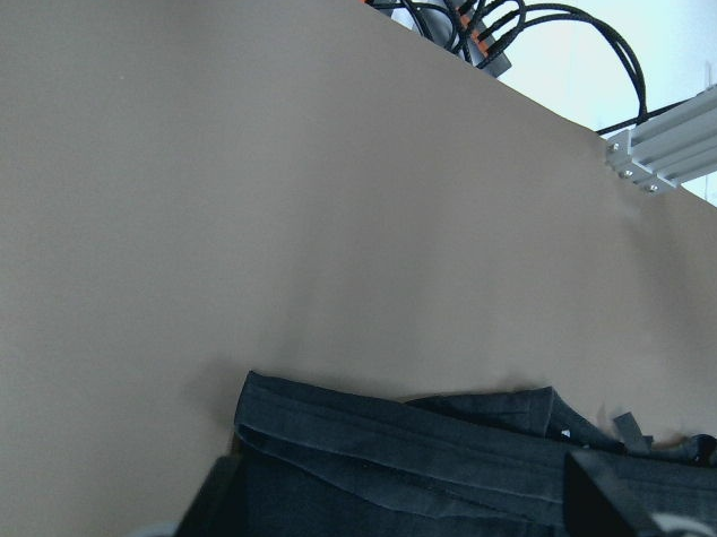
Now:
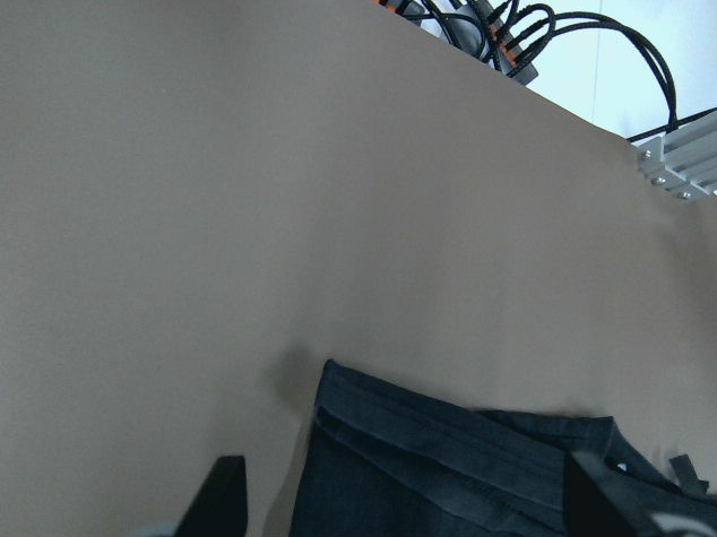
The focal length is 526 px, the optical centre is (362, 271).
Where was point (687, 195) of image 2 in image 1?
[654, 187]
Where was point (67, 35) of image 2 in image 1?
[22, 18]
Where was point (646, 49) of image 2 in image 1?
[616, 42]
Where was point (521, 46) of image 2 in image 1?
[494, 37]
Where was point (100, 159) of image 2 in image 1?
[54, 145]
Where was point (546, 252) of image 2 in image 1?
[511, 243]
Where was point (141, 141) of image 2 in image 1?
[98, 127]
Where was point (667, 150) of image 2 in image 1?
[634, 143]
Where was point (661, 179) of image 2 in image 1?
[628, 172]
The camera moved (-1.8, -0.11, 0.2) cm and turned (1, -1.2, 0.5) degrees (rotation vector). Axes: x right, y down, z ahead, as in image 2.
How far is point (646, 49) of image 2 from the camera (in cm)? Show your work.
Same point in image 1: (616, 42)
Lens distortion: small
Corrected for the turn = (616, 42) rotated by (-1, 1.2, -0.5) degrees = (626, 48)
Shift in x = 626 - 646 = -20 px
Pixels from centre = 626 - 362 = 264 px
Depth = (focal length × move right - pixels from centre × move ahead) / shift = (526 × (-1.8) - 264 × 0.2) / (-20) = (-946.8 - 52.8) / (-20) = -999.6 / (-20) = 50.0 cm
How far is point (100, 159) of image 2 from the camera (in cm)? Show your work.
Same point in image 1: (54, 145)
Lens distortion: small
Corrected for the turn = (54, 145) rotated by (-1, 1.2, -0.5) degrees = (69, 159)
Shift in x = 69 - 100 = -31 px
Pixels from centre = 69 - 362 = -293 px
Depth = (focal length × move right - pixels from centre × move ahead) / shift = (526 × (-1.8) - (-293) × 0.2) / (-31) = (-946.8 - (-58.6)) / (-31) = -888.2 / (-31) = 28.7 cm
